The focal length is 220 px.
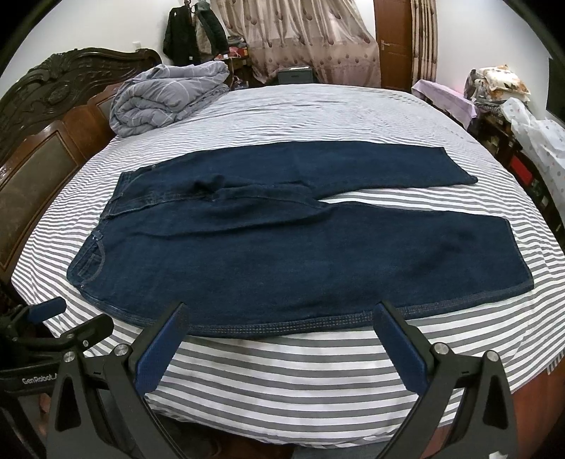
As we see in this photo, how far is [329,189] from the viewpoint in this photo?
365mm

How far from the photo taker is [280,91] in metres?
1.016

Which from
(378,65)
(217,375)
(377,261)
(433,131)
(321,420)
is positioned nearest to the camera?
(321,420)

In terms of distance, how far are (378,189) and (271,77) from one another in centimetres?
332.6

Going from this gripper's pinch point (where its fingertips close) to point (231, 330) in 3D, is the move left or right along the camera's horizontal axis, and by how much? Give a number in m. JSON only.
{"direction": "left", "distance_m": 0.057}

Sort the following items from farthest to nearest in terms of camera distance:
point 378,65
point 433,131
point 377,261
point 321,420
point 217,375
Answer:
point 378,65 → point 433,131 → point 377,261 → point 217,375 → point 321,420

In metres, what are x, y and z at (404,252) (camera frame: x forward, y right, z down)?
(0.268, 0.173, 0.018)

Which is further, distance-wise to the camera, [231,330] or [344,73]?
[344,73]

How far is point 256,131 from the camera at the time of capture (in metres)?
0.596

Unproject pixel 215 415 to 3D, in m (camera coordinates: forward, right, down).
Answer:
(0.178, -0.073, 0.199)

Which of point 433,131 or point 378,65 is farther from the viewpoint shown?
point 378,65

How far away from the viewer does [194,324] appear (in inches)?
9.36

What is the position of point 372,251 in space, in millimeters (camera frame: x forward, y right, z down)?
(276, 125, 16)

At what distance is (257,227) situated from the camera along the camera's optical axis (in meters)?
0.324

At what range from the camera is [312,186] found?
0.372 meters

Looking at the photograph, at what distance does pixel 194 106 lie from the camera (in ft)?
3.067

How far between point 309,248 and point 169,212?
0.844ft

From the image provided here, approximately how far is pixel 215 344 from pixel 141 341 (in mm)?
193

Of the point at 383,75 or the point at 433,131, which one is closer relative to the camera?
the point at 433,131

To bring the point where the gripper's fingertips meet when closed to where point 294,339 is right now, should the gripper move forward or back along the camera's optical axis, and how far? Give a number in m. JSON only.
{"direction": "forward", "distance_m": 0.101}

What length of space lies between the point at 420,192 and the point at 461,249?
0.147 metres

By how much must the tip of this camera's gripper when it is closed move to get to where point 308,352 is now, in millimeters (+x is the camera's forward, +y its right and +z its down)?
(91, 31, 91)

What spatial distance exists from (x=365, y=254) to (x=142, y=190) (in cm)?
45.1

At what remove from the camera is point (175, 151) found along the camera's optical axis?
0.585 metres

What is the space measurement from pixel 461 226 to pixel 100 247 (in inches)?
27.42

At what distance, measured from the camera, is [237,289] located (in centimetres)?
26.4

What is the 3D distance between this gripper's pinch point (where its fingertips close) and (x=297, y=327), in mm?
117
